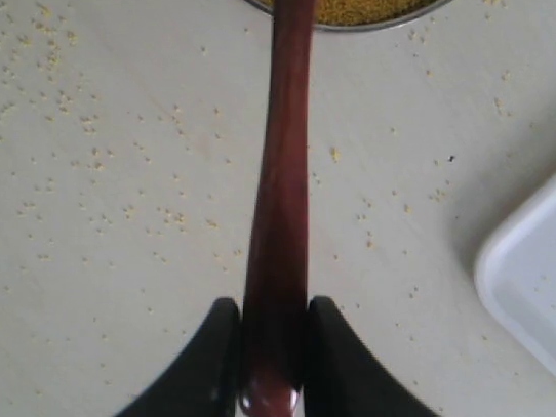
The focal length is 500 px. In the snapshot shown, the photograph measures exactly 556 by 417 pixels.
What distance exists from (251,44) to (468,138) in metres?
0.119

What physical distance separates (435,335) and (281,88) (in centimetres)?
21.8

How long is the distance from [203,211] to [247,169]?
3.3 cm

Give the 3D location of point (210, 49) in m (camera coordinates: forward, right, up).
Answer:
(0.248, -0.033, 0.078)

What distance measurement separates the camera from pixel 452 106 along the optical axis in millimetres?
255

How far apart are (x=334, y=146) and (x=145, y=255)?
117 millimetres

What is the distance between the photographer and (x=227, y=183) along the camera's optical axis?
26.5 centimetres

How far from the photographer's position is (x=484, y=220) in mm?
270

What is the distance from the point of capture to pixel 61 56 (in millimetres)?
248

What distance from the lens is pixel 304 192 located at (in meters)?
0.114

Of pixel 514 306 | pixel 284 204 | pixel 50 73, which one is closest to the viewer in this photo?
pixel 284 204

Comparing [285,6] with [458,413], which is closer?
[285,6]

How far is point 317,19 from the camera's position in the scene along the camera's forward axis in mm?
200

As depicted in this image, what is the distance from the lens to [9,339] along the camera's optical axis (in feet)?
0.936

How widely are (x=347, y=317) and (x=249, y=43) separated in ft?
0.510

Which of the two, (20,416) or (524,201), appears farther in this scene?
(20,416)

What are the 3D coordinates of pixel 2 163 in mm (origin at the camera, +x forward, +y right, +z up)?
(261, -142, 23)

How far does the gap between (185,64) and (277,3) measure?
0.476ft

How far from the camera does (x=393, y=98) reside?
0.254m

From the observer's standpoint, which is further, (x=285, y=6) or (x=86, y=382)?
(x=86, y=382)

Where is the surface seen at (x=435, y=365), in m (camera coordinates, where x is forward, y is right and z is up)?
(0.291, 0.089, -0.089)

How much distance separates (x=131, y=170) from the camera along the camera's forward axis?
0.861 ft

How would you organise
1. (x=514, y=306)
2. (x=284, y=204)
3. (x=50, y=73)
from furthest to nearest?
(x=514, y=306), (x=50, y=73), (x=284, y=204)
